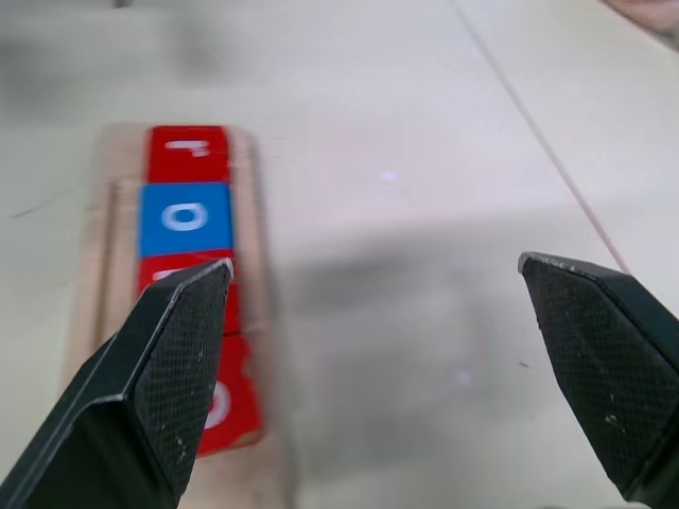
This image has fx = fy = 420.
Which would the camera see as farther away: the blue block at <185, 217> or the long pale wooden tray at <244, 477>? blue block
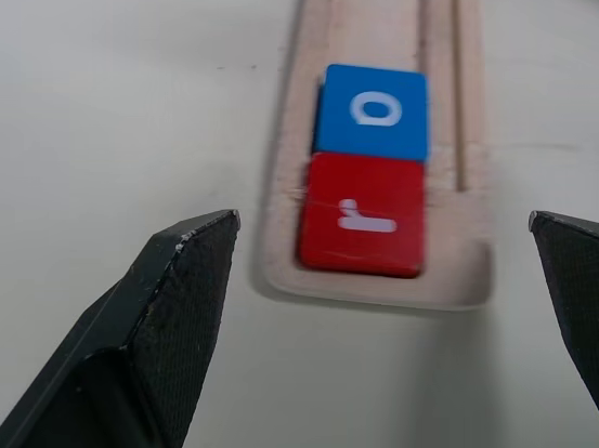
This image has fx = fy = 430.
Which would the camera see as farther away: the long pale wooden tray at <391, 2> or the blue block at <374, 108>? long pale wooden tray
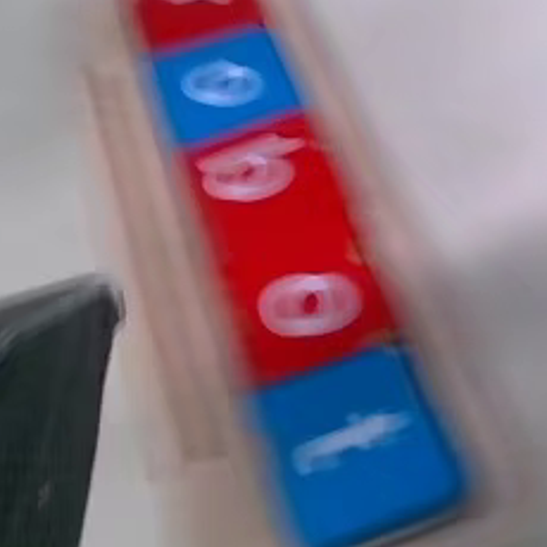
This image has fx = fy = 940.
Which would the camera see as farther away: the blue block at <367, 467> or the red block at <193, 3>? red block
